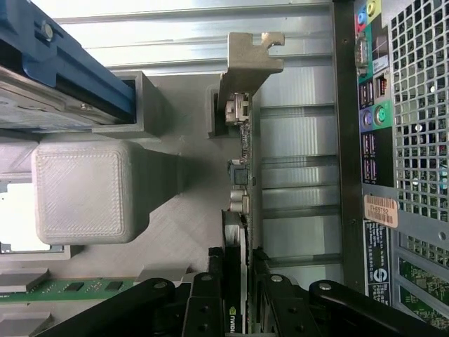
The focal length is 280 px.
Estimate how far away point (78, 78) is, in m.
0.111
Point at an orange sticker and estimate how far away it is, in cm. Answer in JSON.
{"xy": [381, 210], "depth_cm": 18.0}
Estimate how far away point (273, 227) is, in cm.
22.1
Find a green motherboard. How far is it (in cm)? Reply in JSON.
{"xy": [74, 289], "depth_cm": 19.7}
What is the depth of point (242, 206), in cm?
14.5
